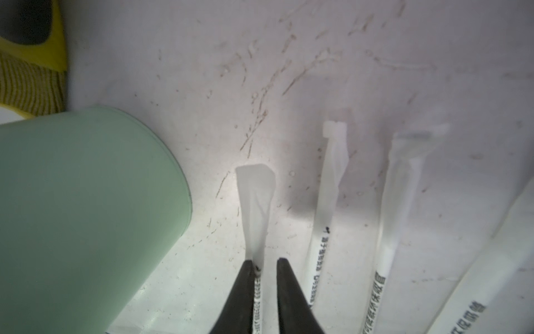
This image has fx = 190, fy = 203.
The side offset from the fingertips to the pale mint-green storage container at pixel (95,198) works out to 7.2 cm left.
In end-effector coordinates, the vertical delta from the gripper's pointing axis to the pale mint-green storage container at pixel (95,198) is 4.0 cm up.
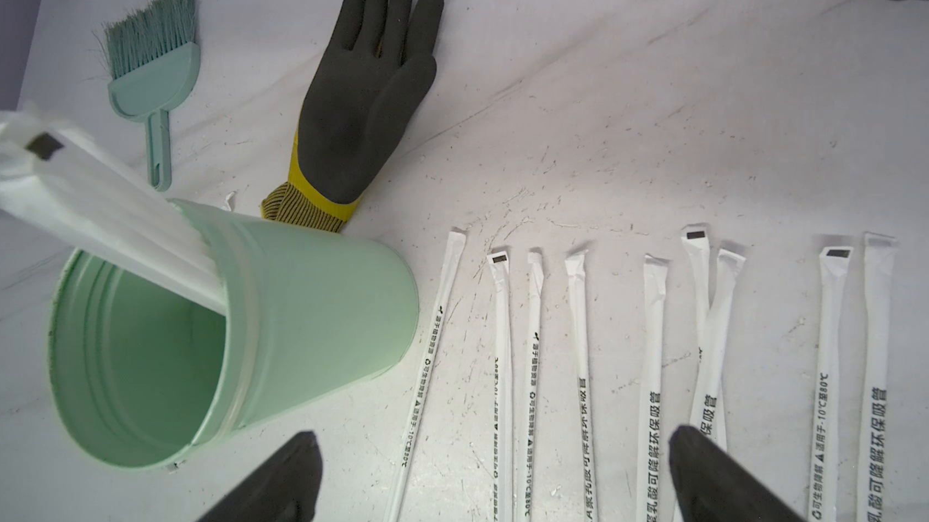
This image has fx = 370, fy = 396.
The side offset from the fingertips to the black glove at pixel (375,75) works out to 9.6 cm left.
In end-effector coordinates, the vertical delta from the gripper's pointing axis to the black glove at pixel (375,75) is 6.5 cm up.
